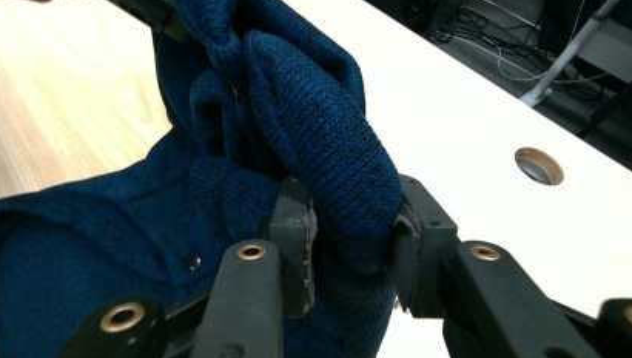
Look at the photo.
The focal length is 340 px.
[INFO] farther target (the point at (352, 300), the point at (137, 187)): the point at (137, 187)
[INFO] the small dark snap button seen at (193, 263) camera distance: 8.4 inches
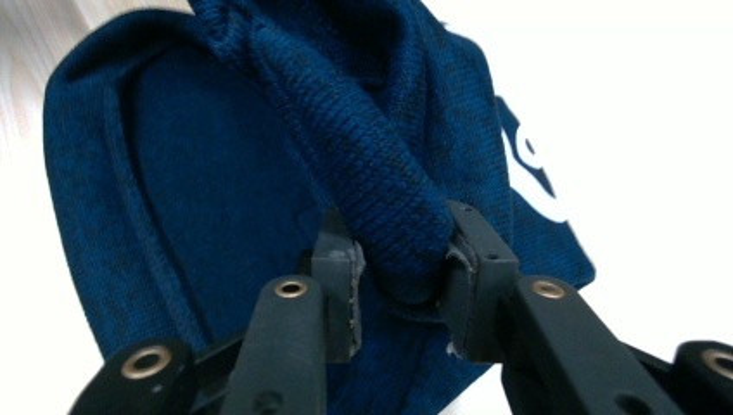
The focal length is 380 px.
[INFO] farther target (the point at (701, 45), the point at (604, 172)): the point at (701, 45)
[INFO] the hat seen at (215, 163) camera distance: 6.9 inches
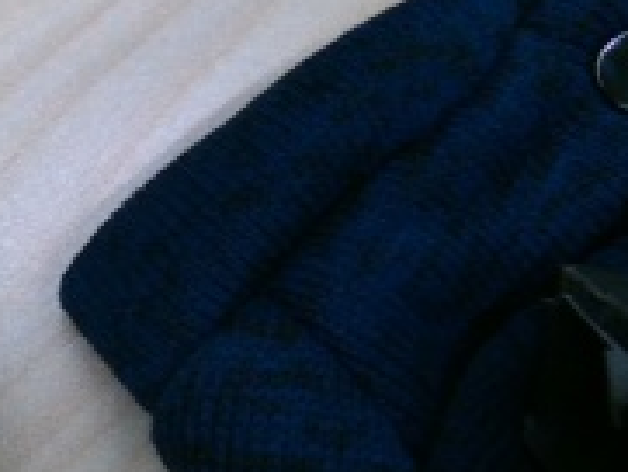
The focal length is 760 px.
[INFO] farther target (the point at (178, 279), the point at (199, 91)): the point at (199, 91)
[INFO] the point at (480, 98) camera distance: 4.2 inches
